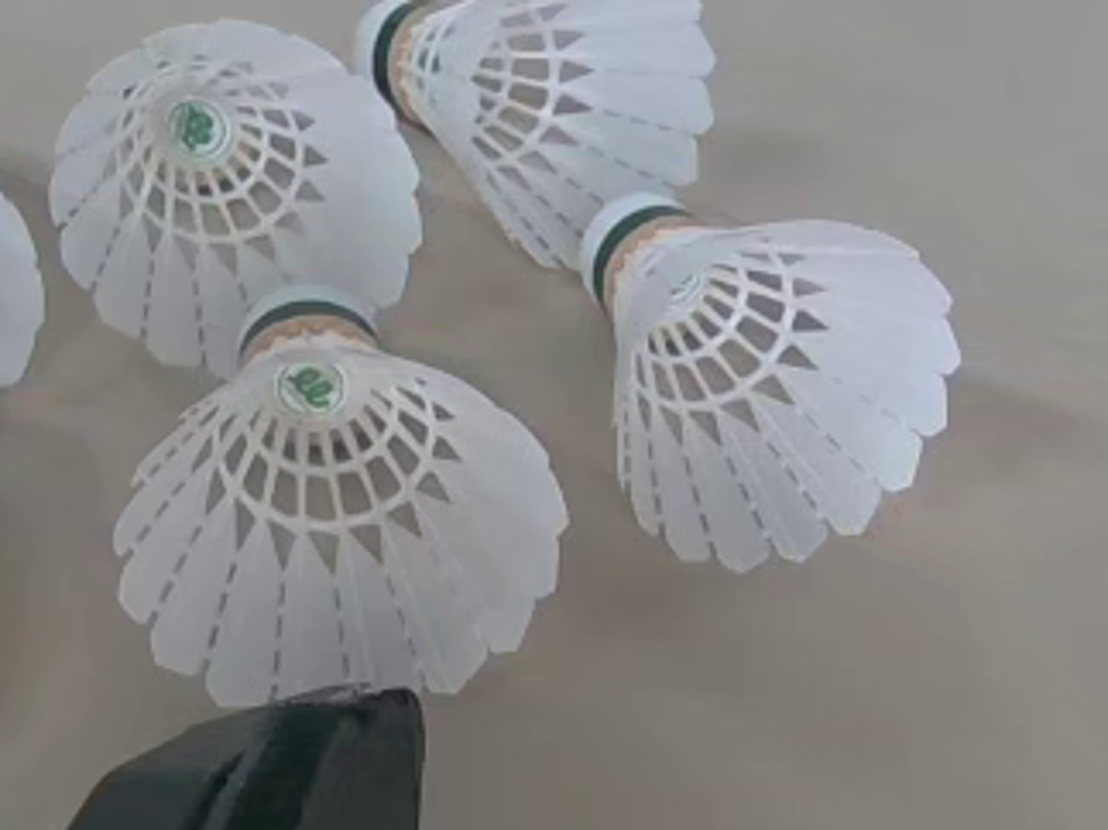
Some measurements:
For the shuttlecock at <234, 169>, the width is 64mm.
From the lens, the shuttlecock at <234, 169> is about 244mm away.
